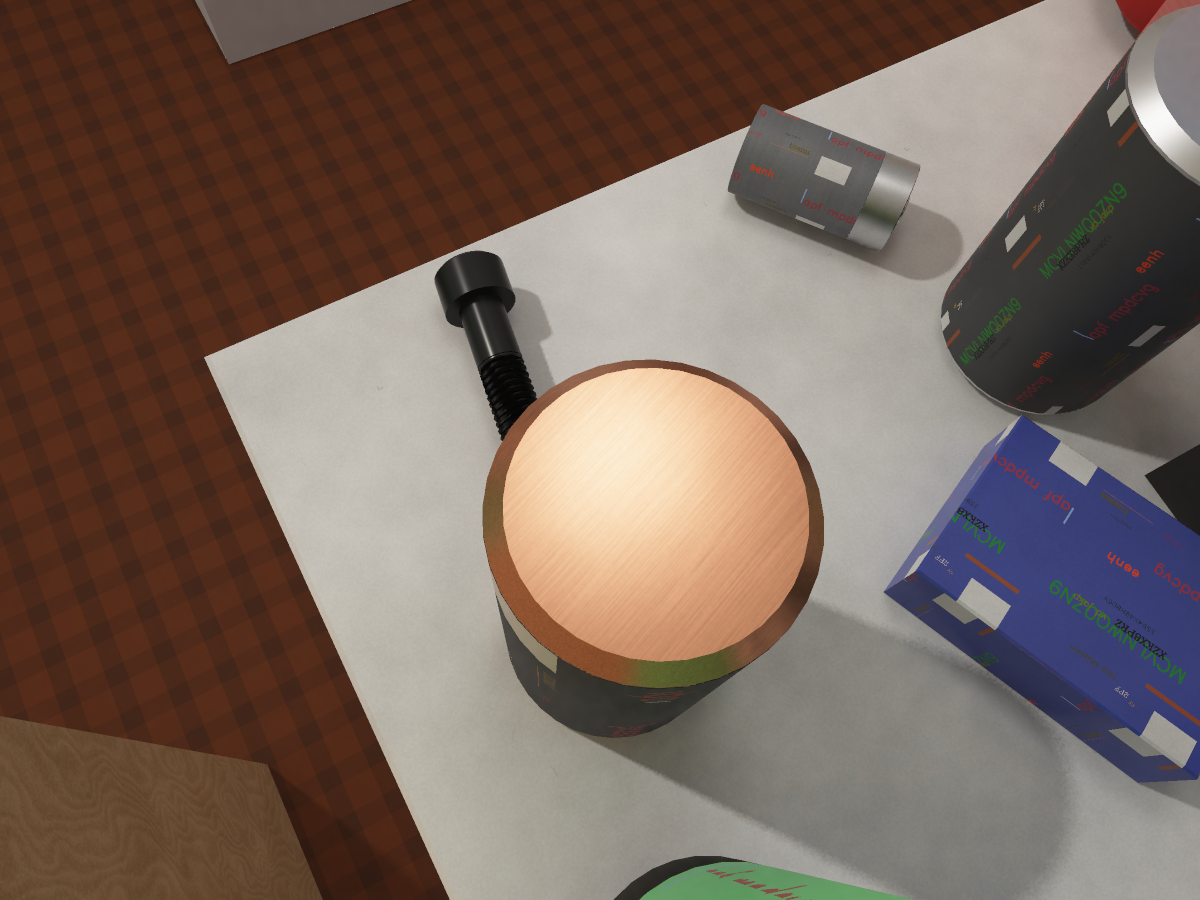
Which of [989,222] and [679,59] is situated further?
[679,59]

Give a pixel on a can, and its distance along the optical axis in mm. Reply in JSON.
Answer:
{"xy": [646, 541], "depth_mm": 167}

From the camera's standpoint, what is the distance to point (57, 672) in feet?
3.38

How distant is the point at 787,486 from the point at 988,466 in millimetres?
137

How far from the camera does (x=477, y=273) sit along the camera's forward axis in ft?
0.98

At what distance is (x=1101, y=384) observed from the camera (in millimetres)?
294

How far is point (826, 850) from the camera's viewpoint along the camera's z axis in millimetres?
263

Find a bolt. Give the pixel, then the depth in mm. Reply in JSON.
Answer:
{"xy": [488, 330], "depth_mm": 297}

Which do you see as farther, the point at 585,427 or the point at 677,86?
the point at 677,86

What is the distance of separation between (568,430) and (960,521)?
0.15 m

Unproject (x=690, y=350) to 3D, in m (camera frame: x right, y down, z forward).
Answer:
(0.032, -0.035, 0.322)

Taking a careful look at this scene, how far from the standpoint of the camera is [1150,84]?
218mm

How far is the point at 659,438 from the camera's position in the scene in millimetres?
175

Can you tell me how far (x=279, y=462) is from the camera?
11.71 inches

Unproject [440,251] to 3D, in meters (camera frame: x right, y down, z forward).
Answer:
(-0.224, -0.279, 1.270)

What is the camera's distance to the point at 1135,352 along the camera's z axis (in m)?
0.27

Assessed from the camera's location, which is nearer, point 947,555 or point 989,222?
point 947,555

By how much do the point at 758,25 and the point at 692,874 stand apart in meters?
1.50

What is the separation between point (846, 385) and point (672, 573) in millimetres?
177
